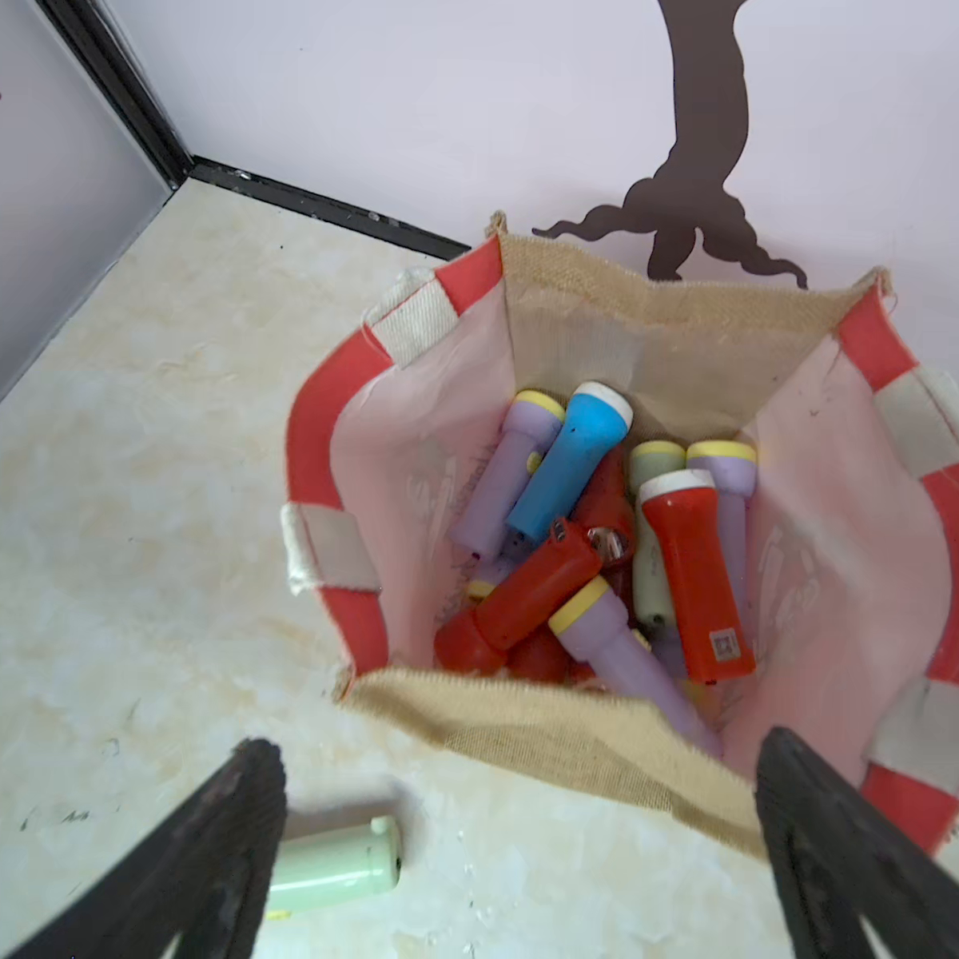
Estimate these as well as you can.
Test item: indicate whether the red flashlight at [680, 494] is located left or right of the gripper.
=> Easy: right.
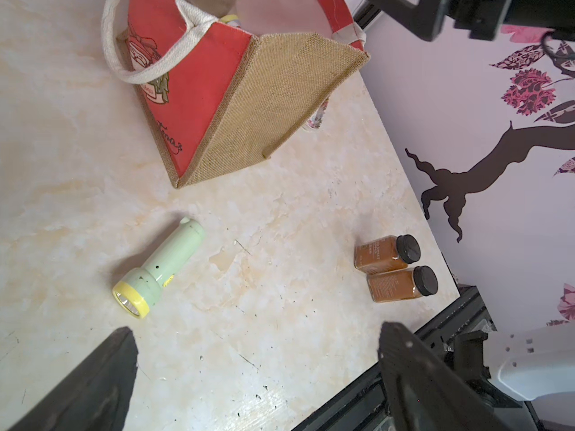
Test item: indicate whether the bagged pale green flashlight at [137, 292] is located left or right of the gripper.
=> Easy: left.
